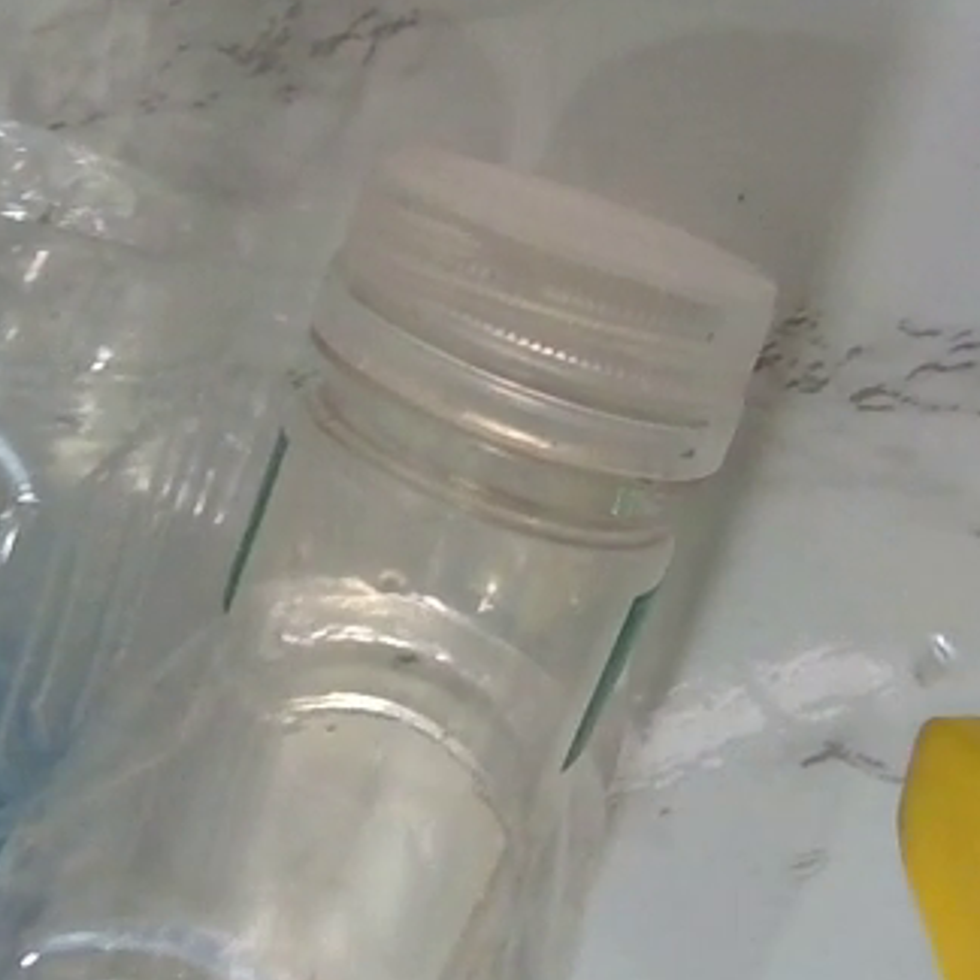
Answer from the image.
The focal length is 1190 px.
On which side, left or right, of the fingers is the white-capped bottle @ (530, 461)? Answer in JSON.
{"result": "right"}
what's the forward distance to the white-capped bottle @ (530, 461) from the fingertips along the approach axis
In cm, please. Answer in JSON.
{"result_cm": 5.0}
